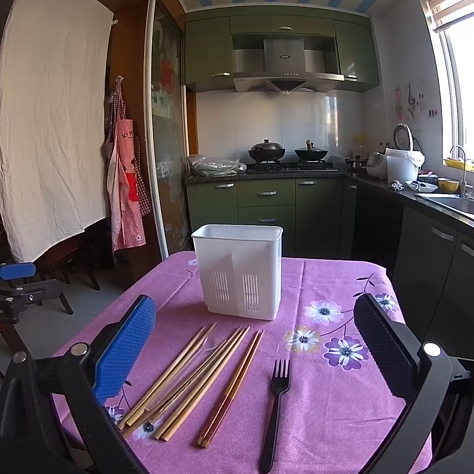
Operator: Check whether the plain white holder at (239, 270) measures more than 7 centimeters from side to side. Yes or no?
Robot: Yes.
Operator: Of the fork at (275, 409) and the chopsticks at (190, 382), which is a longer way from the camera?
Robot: The chopsticks.
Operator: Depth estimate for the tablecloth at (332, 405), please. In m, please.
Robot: Roughly 0.237 meters.
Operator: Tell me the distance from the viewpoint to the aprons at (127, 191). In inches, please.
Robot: Roughly 49.3 inches.
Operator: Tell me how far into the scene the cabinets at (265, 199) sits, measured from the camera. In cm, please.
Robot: Roughly 192.9 centimeters.
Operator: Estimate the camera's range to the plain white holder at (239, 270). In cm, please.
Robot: Roughly 38.8 centimeters.
